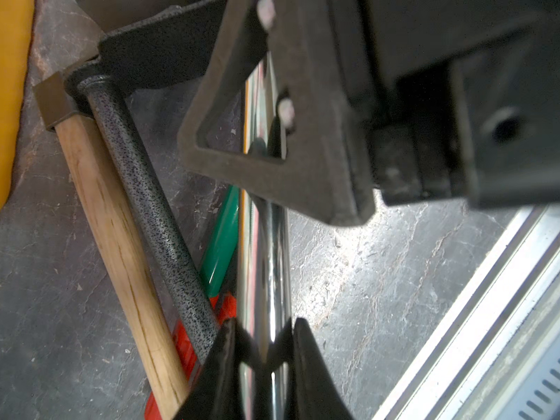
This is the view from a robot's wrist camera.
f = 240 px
The spot at x=21, y=162 sits 7.3 inches from the camera.
Comparing the spot at x=511, y=219 with the wooden handle at x=115, y=225, the nearer to the camera is the wooden handle at x=115, y=225.
Out of the spot at x=51, y=404 and the spot at x=188, y=319, closest to the camera is the spot at x=188, y=319.
In the real scene, the small hoe at x=144, y=189 and the green handle at x=222, y=236 are separated by 2.5 inches, point to point.
The small hoe at x=144, y=189 appears at a camera distance of 6.2 inches.
The distance between the camera and the green handle at x=222, y=236 comes out to 7.0 inches.
The 3D distance between the wooden handle at x=115, y=225 and the spot at x=234, y=371 comes to 5.6 inches.
